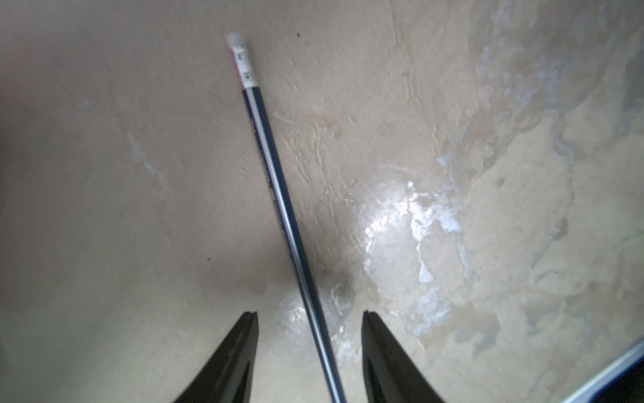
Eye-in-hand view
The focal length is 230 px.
**how far apart the dark blue pencil located at (286,223) and the spot at (257,85)
[centimetres] No need to be exact. Reply in plain English.**
5 cm

**From the table located at (139,209), how far is the spot at (549,229)? [centimetres] No need to be exact. Reply in plain English.**
Estimated: 18 cm.

**Distance of the dark blue pencil located at (286,223) from the lens? [centimetres] No need to be exact. Reply in plain English.**
It's 9 cm away.

**What is the distance between the camera and the table located at (139,209)? [centimetres] No need to be exact. Reply in plain English.**
It's about 10 cm away.

